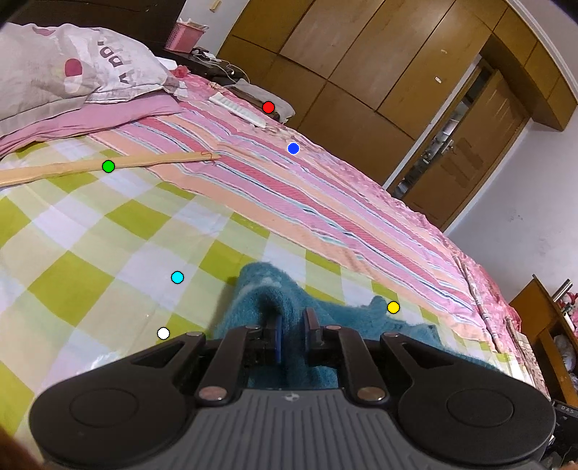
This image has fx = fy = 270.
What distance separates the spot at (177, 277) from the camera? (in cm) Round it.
21
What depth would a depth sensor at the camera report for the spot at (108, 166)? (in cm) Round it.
27
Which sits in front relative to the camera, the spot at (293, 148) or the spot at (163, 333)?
spot at (163, 333)
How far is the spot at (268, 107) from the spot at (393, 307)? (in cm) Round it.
97
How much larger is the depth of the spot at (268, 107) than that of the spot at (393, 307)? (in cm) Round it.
65
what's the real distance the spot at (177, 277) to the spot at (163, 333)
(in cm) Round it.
6
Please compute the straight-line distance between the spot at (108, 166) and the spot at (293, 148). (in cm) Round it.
53
